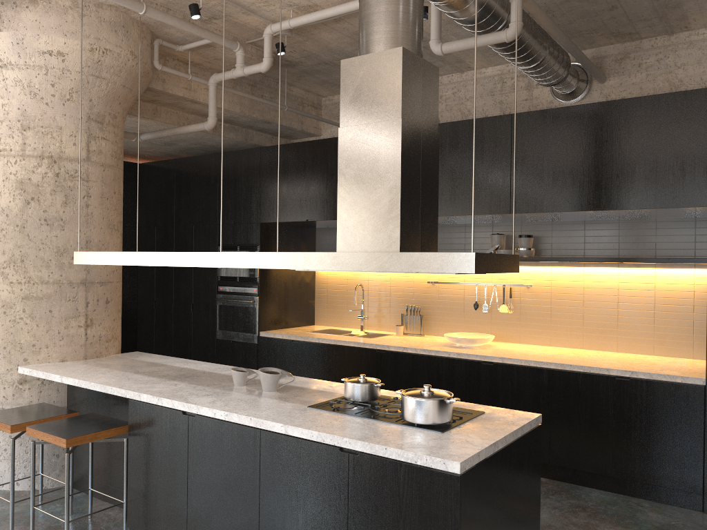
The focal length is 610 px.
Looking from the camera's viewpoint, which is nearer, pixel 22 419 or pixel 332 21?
pixel 22 419

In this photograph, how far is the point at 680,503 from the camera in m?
4.44

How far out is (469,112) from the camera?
650 cm

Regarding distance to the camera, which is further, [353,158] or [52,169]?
[52,169]

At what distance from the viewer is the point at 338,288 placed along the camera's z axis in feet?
24.5

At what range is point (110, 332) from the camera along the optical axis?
5011 mm

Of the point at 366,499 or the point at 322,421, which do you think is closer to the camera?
the point at 366,499

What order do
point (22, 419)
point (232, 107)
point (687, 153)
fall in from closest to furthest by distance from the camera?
point (22, 419) → point (687, 153) → point (232, 107)

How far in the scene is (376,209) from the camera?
119 inches

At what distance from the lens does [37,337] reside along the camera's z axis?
15.1 ft

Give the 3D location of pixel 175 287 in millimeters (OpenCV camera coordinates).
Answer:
(-2240, 282, 7683)

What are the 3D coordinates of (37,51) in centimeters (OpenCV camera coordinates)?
(-229, -155, 443)

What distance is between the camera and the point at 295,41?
5.72 m

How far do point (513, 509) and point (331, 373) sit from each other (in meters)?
3.47

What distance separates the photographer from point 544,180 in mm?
5006

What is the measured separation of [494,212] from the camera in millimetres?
5253

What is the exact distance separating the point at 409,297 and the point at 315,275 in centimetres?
137

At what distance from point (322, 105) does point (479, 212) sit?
3155 millimetres

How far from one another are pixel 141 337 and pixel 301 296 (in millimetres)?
2320

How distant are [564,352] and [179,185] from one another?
194 inches

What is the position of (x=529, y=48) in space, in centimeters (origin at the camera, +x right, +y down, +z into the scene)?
(131, -162, 458)

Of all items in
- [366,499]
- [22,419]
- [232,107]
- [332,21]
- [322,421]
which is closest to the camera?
[366,499]

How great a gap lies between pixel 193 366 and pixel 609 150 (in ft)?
11.7
